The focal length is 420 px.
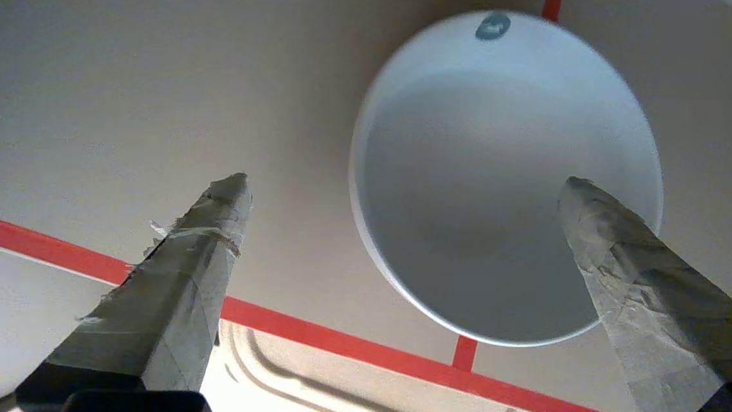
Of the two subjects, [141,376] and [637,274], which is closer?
[141,376]

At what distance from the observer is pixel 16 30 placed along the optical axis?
0.543 ft

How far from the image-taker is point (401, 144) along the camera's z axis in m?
0.175

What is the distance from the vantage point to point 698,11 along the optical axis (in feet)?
0.798

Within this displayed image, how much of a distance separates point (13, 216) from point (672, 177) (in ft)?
1.012

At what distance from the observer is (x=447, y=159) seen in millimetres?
180

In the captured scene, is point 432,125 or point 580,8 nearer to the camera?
point 432,125

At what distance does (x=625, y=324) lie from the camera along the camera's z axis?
0.093 metres

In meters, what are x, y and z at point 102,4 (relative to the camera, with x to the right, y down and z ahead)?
(-0.108, -0.083, 0.174)

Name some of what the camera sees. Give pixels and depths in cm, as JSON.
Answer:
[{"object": "dish", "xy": [507, 189], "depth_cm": 18.0}]

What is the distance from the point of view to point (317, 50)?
191mm

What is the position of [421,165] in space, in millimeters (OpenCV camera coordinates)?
(23, -17, 179)

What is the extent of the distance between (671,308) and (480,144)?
11.1 centimetres

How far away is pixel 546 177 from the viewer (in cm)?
17.7

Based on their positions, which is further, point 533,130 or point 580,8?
point 580,8

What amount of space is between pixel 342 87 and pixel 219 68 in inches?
2.10

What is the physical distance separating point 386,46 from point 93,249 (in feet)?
0.500

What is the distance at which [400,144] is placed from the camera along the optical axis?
0.175 metres
